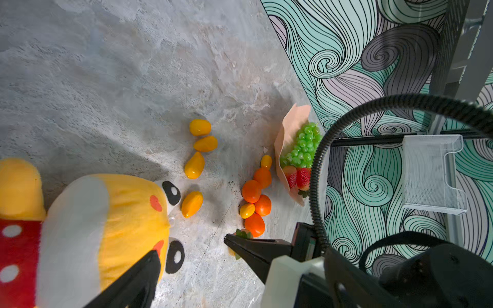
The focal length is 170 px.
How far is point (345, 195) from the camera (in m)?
0.84
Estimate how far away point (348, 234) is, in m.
0.78
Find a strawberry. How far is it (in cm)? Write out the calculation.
Location: (290, 169)
Edges: (287, 165), (295, 185)
Size in pixels = sqrt((295 - 287)^2 + (185 - 165)^2) = 22 px
True size ≈ 5.1 cm
Depth = focal length * true size / size in pixels = 170 * 5.1 / 22 = 39.4 cm
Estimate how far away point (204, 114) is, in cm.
28.7
